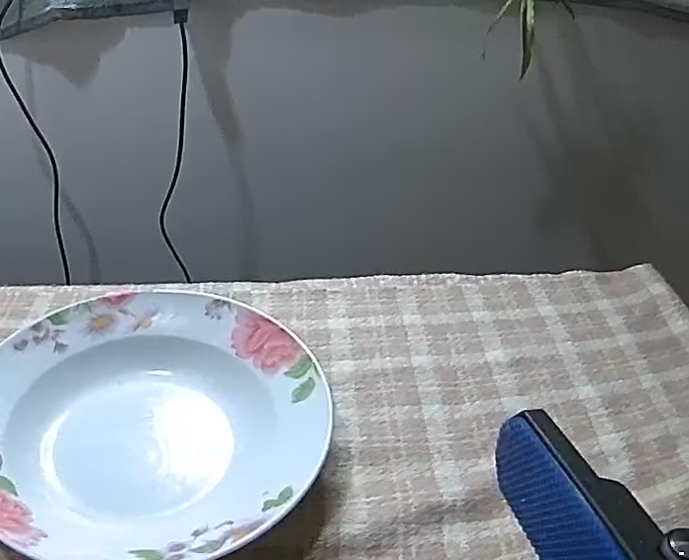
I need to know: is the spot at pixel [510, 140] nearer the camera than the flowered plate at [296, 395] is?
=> no
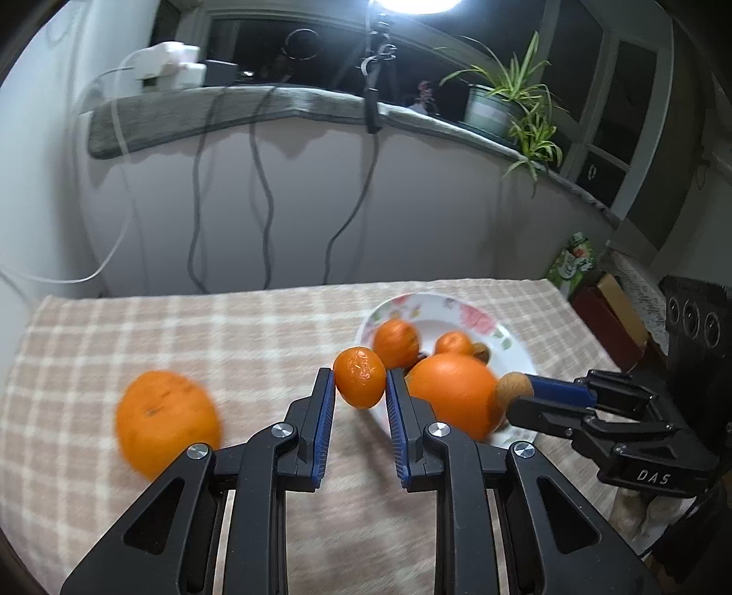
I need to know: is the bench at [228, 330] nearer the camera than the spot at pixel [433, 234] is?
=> yes
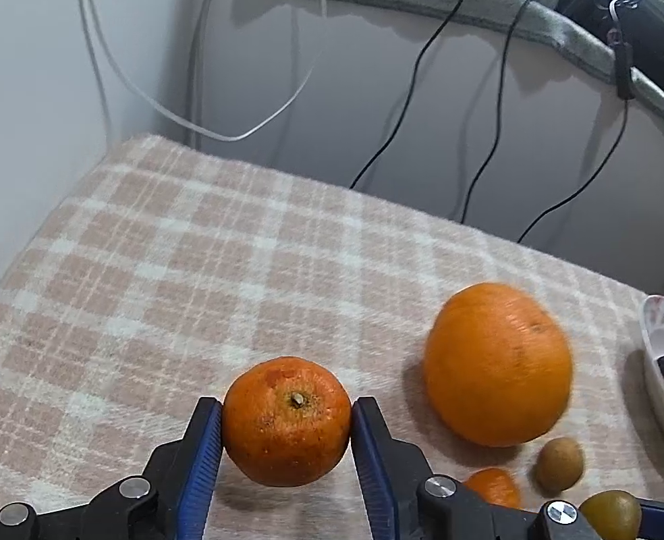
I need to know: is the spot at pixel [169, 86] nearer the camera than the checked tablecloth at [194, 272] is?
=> no
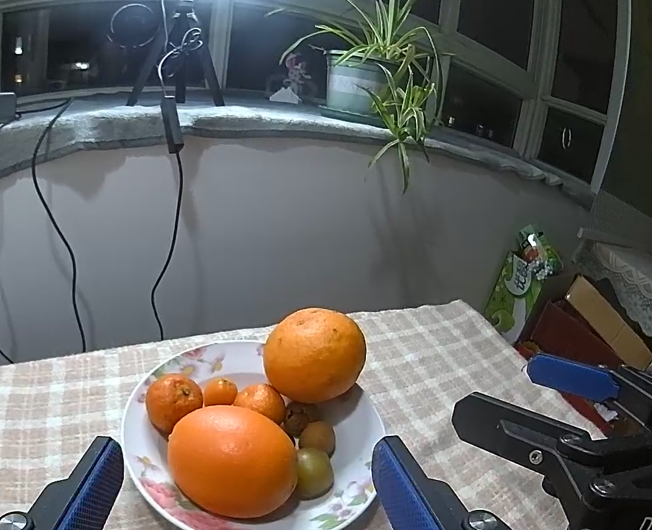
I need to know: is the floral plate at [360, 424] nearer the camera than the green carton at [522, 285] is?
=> yes
